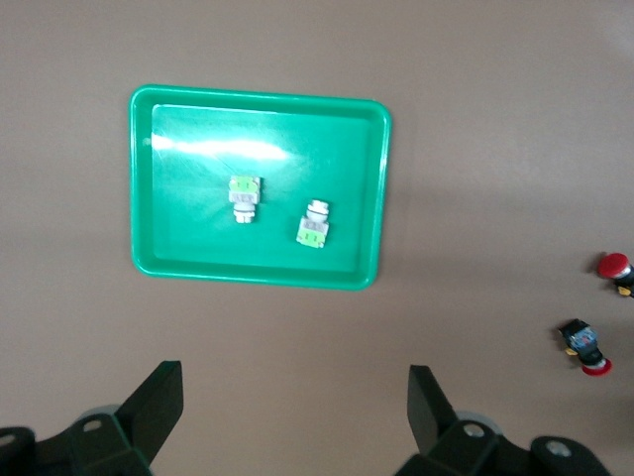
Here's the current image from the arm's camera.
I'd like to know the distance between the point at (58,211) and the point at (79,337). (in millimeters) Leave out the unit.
189

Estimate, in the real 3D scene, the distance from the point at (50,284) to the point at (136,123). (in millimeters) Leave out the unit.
271

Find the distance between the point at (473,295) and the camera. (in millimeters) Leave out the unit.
563

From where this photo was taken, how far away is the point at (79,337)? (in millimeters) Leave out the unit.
569

